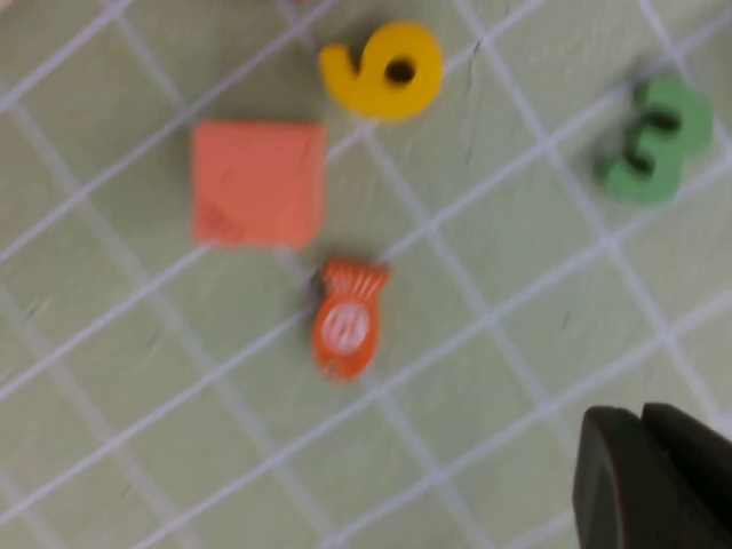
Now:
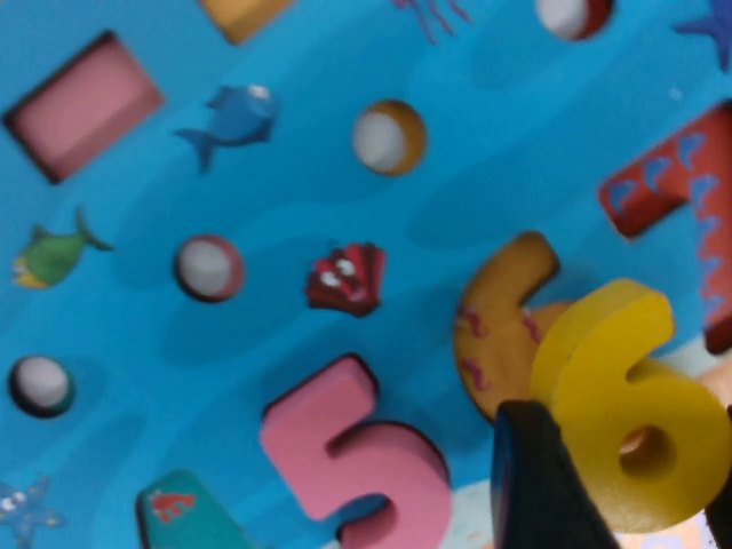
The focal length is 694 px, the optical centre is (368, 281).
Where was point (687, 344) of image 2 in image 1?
out of view
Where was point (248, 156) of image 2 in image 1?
out of view
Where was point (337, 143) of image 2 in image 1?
out of view
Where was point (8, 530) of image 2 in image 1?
out of view
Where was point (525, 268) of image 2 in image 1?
out of view
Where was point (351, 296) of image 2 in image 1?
out of view
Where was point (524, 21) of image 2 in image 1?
out of view
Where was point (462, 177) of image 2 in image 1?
out of view
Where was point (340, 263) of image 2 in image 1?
out of view
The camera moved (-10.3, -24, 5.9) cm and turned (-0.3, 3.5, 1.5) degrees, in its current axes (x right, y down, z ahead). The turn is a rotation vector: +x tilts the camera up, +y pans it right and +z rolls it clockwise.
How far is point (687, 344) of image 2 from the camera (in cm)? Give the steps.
Match in image 1: out of view, so can't triangulate
Depth ~ 12.3 cm
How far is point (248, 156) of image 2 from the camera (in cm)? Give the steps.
Match in image 1: out of view, so can't triangulate
Depth ~ 11.4 cm
